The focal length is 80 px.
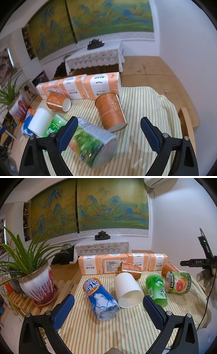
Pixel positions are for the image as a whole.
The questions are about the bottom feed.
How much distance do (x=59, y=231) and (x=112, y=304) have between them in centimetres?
194.3

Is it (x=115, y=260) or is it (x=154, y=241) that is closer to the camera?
(x=115, y=260)

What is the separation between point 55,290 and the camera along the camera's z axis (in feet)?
1.035

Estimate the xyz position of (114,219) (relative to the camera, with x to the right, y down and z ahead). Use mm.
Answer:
(100, -1012, 1427)

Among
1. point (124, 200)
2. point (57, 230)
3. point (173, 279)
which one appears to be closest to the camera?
point (173, 279)

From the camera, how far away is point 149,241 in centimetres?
165.9

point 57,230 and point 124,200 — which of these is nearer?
point 124,200

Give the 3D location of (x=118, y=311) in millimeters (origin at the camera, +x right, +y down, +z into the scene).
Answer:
(24, 108, 195)

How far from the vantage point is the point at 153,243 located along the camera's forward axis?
1.604 m

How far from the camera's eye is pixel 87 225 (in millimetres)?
1475

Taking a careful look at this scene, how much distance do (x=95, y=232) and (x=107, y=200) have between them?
756 mm

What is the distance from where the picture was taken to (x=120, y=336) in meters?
0.151

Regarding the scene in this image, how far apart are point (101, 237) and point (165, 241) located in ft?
3.541

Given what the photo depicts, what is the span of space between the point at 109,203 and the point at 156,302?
1.758 meters

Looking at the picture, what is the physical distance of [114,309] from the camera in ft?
0.589

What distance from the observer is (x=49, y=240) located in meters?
1.545

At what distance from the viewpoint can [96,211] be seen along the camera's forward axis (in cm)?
133.1
